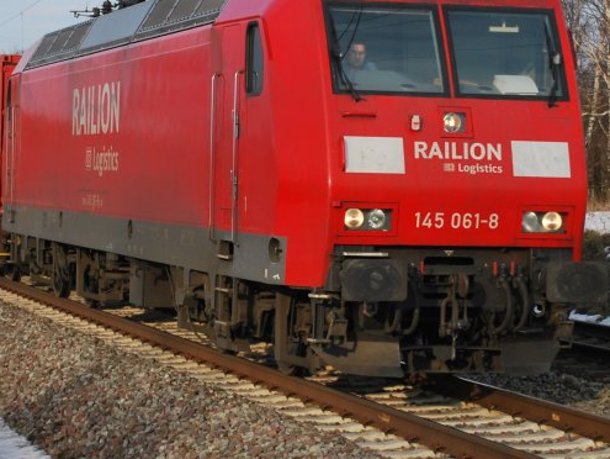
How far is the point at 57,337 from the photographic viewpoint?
1425 centimetres

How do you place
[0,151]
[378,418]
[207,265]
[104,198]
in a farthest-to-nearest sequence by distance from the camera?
[0,151] > [104,198] > [207,265] > [378,418]

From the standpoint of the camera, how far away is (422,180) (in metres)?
9.57

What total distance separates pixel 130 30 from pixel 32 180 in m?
4.60

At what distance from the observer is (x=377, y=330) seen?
990 centimetres

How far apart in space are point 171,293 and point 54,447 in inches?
136

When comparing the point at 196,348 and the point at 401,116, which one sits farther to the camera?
the point at 196,348

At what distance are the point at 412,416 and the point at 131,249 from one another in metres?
5.19

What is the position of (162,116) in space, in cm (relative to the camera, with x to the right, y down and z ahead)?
(-137, -108, 1261)

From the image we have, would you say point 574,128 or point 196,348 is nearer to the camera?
point 574,128

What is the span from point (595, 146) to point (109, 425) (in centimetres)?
2600

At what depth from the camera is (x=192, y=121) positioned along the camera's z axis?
38.6 ft

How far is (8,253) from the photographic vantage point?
2104cm

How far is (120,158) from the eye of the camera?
1397cm

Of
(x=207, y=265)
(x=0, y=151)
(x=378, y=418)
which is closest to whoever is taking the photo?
(x=378, y=418)

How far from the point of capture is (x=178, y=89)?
39.9 feet

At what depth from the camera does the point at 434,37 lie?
10.1 metres

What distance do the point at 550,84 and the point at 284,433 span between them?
11.2 ft

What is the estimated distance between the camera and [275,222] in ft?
32.3

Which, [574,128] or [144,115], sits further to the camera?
[144,115]

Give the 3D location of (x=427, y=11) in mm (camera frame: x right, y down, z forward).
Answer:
(942, -1677, 10094)

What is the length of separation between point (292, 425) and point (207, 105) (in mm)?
3233

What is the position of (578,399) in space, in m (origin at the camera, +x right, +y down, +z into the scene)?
(2.19, 1.35, 10.69)
